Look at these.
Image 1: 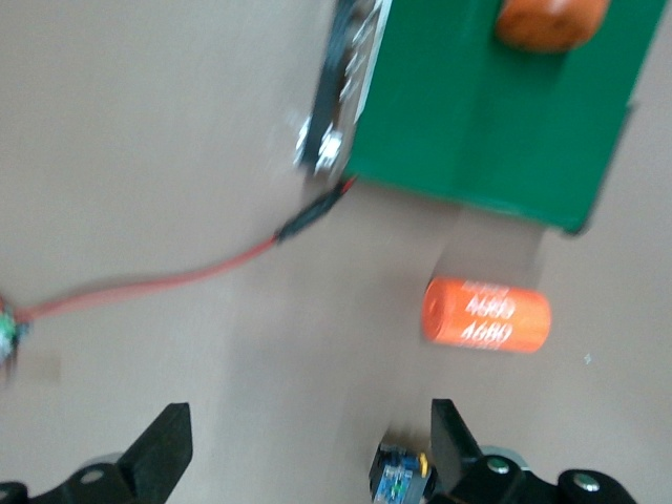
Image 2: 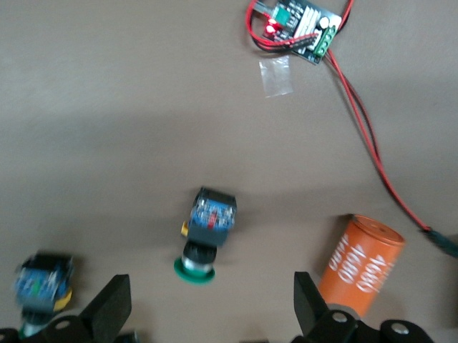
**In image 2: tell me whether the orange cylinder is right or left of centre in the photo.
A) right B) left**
A

